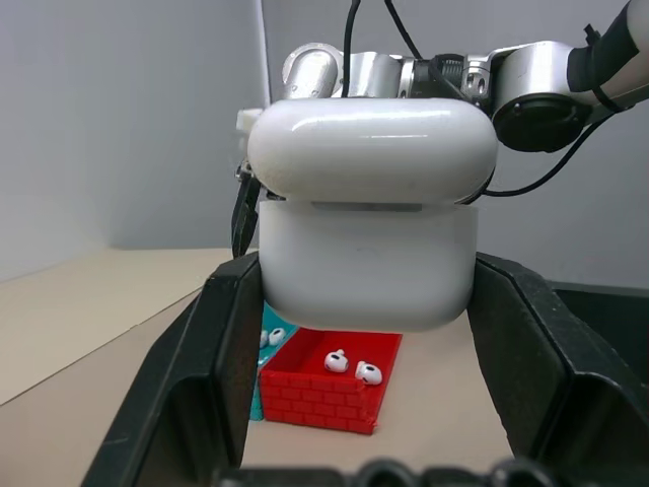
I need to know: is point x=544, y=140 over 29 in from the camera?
No
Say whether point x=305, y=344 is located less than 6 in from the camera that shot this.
No
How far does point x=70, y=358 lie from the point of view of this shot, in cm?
37.8 cm
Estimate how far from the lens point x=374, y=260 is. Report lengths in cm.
8.7 cm
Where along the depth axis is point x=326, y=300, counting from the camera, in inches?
3.5 in
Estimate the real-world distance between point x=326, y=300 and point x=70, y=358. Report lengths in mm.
390 mm
